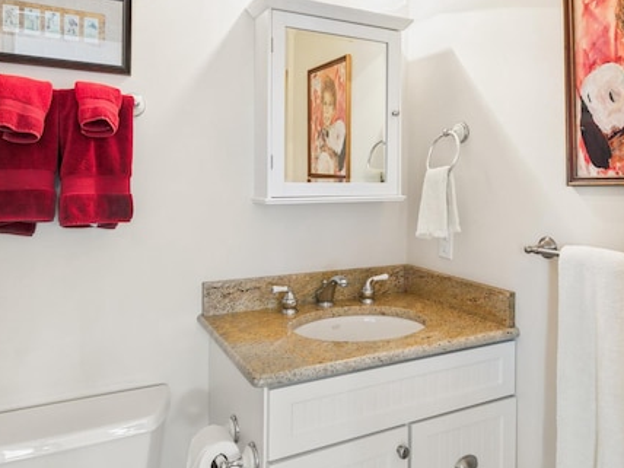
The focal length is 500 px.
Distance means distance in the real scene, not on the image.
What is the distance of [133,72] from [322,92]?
1.88ft

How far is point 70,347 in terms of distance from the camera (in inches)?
59.0

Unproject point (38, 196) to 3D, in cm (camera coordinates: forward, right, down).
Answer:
(131, -67, -10)

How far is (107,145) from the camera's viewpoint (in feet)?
4.51

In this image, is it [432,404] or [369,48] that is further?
[369,48]

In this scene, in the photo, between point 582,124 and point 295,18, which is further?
point 295,18

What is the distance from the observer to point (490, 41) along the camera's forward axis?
1.50 meters

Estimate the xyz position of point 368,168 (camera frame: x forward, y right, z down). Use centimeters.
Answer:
(170, 20, -23)

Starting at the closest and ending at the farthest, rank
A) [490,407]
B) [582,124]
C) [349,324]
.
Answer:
[582,124] → [490,407] → [349,324]

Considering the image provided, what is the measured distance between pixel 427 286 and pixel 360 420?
687mm

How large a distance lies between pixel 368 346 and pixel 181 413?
677 mm

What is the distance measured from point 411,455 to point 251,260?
2.52ft

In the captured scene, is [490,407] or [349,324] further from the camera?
[349,324]

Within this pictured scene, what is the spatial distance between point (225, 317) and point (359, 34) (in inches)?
40.2

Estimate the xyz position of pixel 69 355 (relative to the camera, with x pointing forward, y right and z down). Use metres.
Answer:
(1.50, -0.67, 0.33)

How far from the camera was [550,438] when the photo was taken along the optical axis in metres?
1.39

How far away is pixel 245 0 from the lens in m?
1.63

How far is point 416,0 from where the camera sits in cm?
184

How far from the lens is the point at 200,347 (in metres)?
1.66

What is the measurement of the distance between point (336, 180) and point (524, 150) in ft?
1.96

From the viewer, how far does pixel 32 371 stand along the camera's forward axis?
146 cm

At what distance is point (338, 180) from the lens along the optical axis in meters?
1.66

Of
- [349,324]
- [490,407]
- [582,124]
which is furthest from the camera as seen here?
[349,324]
